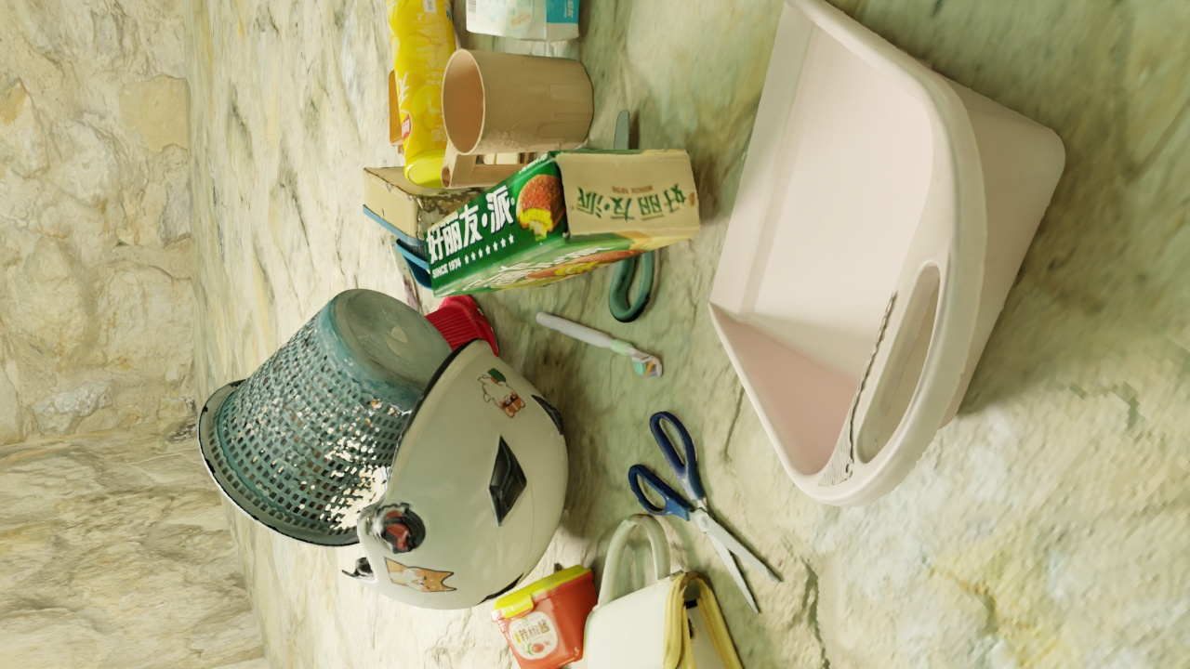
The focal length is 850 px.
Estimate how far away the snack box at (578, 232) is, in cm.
65.8
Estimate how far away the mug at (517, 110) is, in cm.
73.1
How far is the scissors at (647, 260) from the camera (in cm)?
71.4
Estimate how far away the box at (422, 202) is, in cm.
96.1
